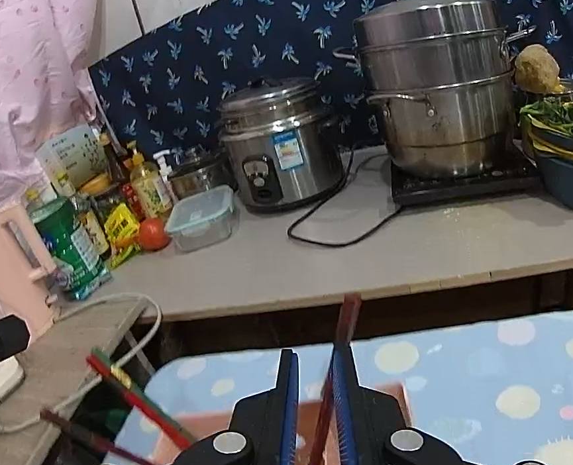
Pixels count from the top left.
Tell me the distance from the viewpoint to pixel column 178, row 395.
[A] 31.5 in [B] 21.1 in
[B] 21.1 in
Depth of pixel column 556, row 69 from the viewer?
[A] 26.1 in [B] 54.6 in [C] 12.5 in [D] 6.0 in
[A] 26.1 in
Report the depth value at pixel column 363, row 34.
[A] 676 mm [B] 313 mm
[A] 676 mm
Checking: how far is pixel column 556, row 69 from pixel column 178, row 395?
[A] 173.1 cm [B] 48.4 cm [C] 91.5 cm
[C] 91.5 cm
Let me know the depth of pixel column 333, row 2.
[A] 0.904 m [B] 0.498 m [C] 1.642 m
[A] 0.904 m
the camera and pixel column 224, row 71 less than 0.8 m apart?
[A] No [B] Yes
[A] No
